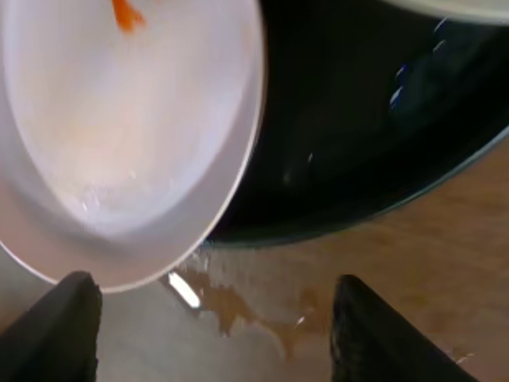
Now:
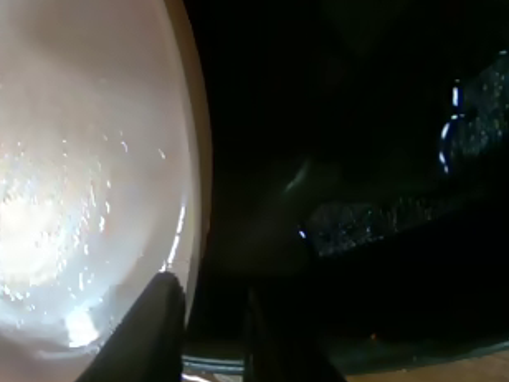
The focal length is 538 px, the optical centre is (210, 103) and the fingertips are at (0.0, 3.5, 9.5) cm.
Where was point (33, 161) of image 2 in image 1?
[149, 107]
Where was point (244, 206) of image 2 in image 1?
[278, 148]
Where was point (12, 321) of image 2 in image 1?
[103, 220]
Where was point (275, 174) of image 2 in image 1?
[296, 125]
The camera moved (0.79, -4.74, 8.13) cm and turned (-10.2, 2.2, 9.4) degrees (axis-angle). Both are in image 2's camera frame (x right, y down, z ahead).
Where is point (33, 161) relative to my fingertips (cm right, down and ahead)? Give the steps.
Same point in image 1: (149, 107)
Lens distortion: small
Without the rotation = (149, 107) rotated by (10.2, -2.2, -9.4) degrees = (121, 22)
Shift in y = 22 - 161 = -139 px
Pixels from centre = 22 - 103 = -81 px
Depth = (focal length × move down - pixels from centre × move ahead) / shift = (538 × (-4.74) - (-81) × 8.13) / (-139) = (-2550.12 - (-658.53)) / (-139) = -1891.59 / (-139) = 13.6 cm
Right of the camera = (x - centre x) × depth / focal length = (33 - 210) × 13.6 / 538 = -4.5 cm
Down from the camera = (y - centre y) × depth / focal length = (161 - 103) × 13.6 / 538 = 1.5 cm
From the fingertips = (right, down, depth) - fingertips = (-4.5, 1.5, 13.6) - (0.0, 3.5, 9.5) = (-4.5, -2.0, 4.1) cm
If I closed now, would that point be between the fingertips? no
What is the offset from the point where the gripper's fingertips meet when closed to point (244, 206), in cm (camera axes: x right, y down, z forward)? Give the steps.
Same point in image 1: (278, 148)
Lens distortion: small
Without the rotation = (278, 148) rotated by (10.2, -2.2, -9.4) degrees = (256, 42)
Shift in y = 42 - 206 = -164 px
Pixels from centre = 42 - 103 = -61 px
Depth = (focal length × move down - pixels from centre × move ahead) / shift = (538 × (-4.74) - (-61) × 8.13) / (-164) = (-2550.12 - (-495.93)) / (-164) = -2054.19 / (-164) = 12.5 cm
Right of the camera = (x - centre x) × depth / focal length = (244 - 210) × 12.5 / 538 = 0.8 cm
Down from the camera = (y - centre y) × depth / focal length = (206 - 103) × 12.5 / 538 = 2.4 cm
From the fingertips = (right, down, depth) - fingertips = (0.8, 2.4, 12.5) - (0.0, 3.5, 9.5) = (0.8, -1.1, 3.0) cm
If I closed now, would that point be between the fingertips? no
